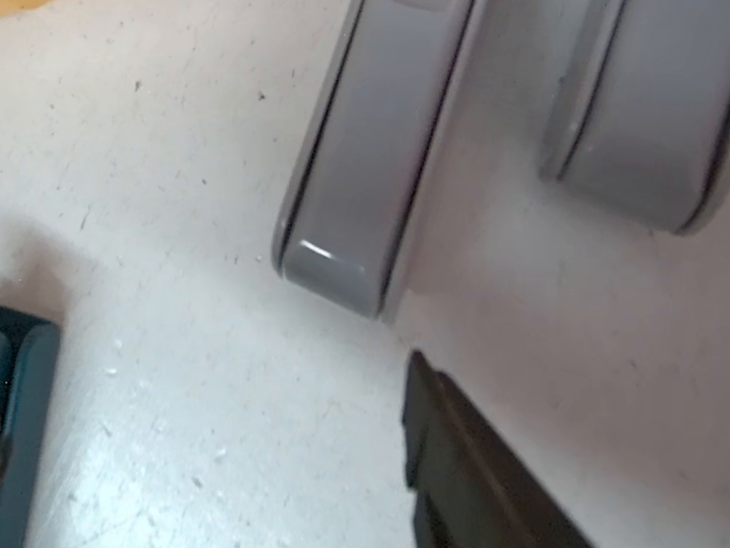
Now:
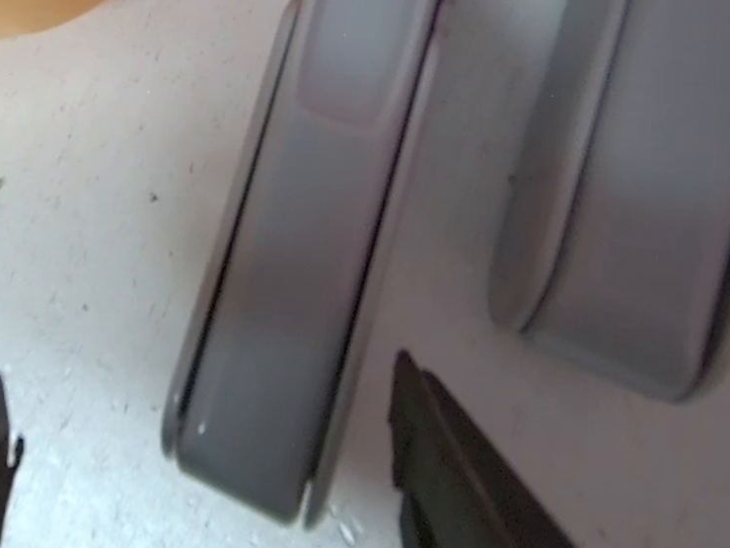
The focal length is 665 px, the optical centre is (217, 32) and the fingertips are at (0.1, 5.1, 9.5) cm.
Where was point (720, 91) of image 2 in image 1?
out of view
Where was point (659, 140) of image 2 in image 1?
[671, 24]
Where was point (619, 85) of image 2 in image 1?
out of view
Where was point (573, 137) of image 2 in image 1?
[602, 26]
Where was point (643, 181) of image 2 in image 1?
[657, 55]
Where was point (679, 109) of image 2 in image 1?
out of view
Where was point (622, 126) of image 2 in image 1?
[641, 16]
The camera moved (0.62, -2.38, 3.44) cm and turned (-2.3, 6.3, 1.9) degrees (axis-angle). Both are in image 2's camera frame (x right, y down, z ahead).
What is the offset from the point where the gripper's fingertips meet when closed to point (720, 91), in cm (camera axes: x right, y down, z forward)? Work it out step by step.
Match in image 1: out of view, so can't triangulate
Depth ≈ 9.2 cm
Right of the camera = (x - centre x) * depth / focal length = (720 - 217) * 9.2 / 665 = 7.0 cm
Down from the camera = (y - centre y) * depth / focal length = (91 - 32) * 9.2 / 665 = 0.8 cm
From the fingertips = (right, down, depth) - fingertips = (7.0, 0.8, 9.2) - (0.1, 5.1, 9.5) = (6.9, -4.3, -0.3) cm
Between the fingers? no
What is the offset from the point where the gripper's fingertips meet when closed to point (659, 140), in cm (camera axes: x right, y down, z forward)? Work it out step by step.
Match in image 1: (671, 24)
Lens distortion: small
With the camera's turn undone = (671, 24) rotated by (2.3, -6.3, -1.9) degrees = (571, -14)
Parallax in y = -14 - 140 = -154 px
Pixels from centre = -14 - 32 = -46 px
Depth = (focal length * move down - pixels from centre * move ahead) / parallax = (665 * (-2.38) - (-46) * 3.44) / (-154) = (-1582.7 - (-158.24)) / (-154) = -1424.46 / (-154) = 9.2 cm
Right of the camera = (x - centre x) * depth / focal length = (659 - 217) * 9.2 / 665 = 6.1 cm
Down from the camera = (y - centre y) * depth / focal length = (140 - 32) * 9.2 / 665 = 1.5 cm
From the fingertips = (right, down, depth) - fingertips = (6.1, 1.5, 9.2) - (0.1, 5.1, 9.5) = (6.0, -3.6, -0.3) cm
Between the fingers? no
